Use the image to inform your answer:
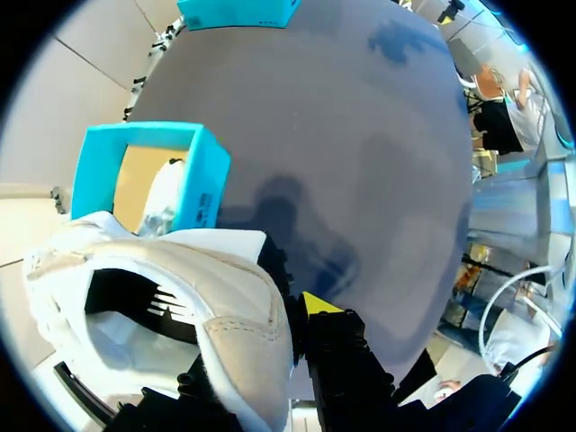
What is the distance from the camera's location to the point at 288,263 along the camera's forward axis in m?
0.34

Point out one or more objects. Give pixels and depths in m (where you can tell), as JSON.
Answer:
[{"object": "shoe", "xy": [180, 306]}, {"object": "shoebox", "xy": [202, 180], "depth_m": 0.238}]

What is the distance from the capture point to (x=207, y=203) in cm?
27.7

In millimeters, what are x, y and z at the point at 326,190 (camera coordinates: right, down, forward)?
(72, -55, 340)

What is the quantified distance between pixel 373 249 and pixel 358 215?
0.08 meters

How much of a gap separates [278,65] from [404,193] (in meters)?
0.40

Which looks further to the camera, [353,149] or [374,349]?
[374,349]

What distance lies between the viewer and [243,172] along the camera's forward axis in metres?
0.33

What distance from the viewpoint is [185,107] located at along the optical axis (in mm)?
319

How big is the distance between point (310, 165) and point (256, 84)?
8.42 inches

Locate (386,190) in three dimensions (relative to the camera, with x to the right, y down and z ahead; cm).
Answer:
(20.2, -6.0, 34.5)

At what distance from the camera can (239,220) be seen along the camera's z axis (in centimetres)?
33.8

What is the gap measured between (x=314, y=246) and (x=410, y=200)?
236mm

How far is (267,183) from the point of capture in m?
0.34

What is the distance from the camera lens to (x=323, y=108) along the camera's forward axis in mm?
330

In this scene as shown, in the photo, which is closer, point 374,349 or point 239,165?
point 239,165

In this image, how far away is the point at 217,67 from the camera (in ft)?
1.03
